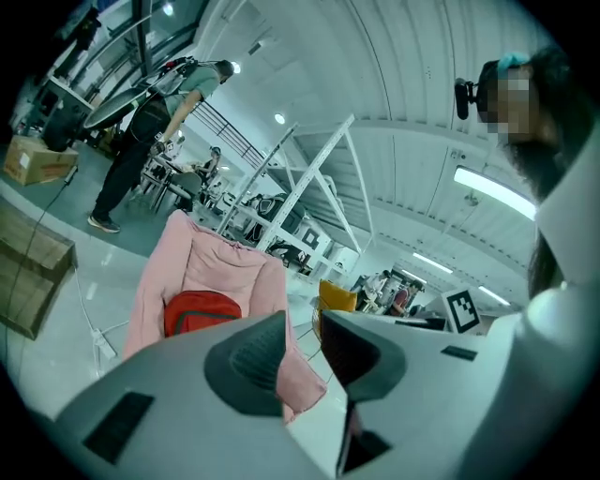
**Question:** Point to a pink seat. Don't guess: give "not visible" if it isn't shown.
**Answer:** column 217, row 266

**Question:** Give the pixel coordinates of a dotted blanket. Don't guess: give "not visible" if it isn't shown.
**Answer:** not visible

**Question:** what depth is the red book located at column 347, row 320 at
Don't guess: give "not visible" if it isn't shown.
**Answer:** not visible

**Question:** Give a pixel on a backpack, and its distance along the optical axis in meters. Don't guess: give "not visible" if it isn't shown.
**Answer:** column 202, row 308, 0.38 m

